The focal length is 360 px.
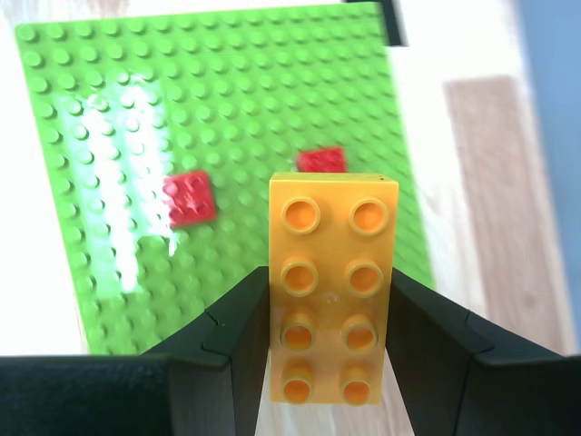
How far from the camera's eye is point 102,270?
23.2cm

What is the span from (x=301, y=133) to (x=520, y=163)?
20.4cm

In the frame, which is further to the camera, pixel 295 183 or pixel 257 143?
pixel 257 143

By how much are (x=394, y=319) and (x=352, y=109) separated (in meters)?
0.215

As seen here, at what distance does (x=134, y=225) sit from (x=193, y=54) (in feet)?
0.408

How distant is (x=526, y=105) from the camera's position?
321 mm

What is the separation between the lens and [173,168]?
0.242m

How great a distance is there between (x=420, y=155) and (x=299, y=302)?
0.234 meters

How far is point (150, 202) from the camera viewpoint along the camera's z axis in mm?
238

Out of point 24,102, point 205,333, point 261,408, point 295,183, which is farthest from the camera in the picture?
point 261,408

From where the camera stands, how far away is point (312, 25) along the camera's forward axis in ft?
0.887

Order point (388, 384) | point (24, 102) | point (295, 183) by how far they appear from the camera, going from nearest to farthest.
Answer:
1. point (295, 183)
2. point (24, 102)
3. point (388, 384)

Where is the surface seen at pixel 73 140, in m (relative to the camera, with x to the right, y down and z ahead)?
(-0.143, -0.050, 0.228)

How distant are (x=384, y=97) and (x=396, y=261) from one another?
131 mm

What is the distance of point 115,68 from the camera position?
23.5cm

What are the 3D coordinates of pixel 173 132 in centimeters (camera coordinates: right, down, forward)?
(-8.4, -5.9, 24.4)

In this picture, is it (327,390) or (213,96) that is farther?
(213,96)

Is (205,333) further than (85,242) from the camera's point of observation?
No

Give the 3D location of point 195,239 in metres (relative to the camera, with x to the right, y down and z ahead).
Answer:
(-0.069, 0.015, 0.246)

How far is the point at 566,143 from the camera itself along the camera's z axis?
31.4 centimetres

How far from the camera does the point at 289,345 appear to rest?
0.095 m

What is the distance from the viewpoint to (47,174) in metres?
0.225

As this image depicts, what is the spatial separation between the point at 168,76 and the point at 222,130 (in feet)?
0.164
